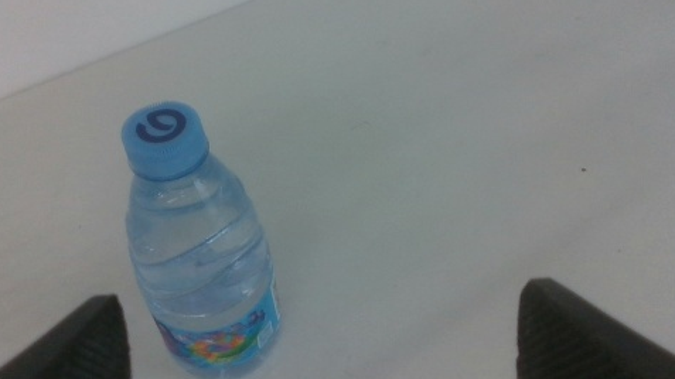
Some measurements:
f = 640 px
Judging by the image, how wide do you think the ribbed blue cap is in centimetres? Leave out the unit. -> 3.1
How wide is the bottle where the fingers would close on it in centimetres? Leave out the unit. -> 5.8
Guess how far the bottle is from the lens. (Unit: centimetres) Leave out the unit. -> 27.7
